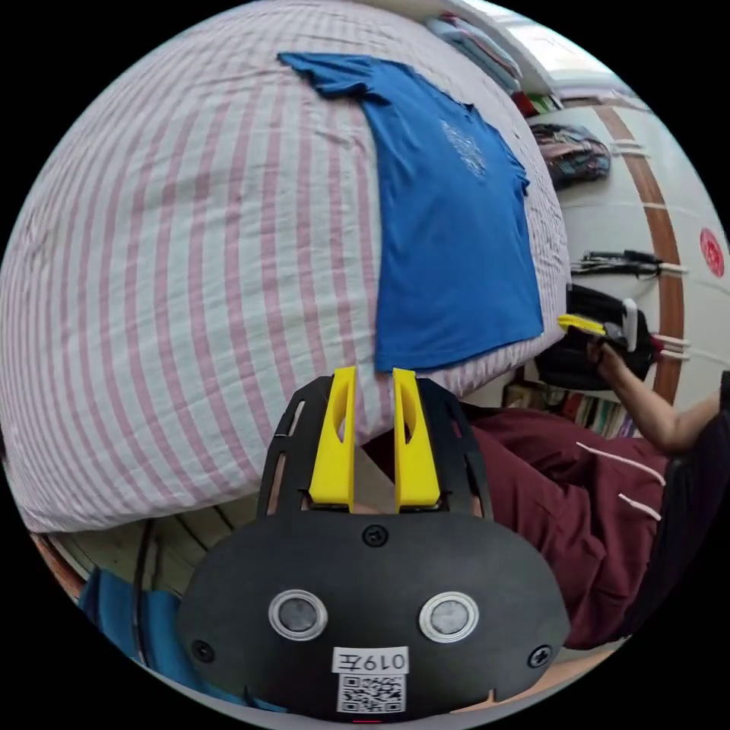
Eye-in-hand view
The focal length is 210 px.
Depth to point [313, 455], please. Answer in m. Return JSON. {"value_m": 0.074}
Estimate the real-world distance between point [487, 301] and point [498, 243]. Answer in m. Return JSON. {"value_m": 0.159}
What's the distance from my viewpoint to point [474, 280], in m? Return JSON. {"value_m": 0.345}
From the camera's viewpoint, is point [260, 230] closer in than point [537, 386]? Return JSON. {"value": true}
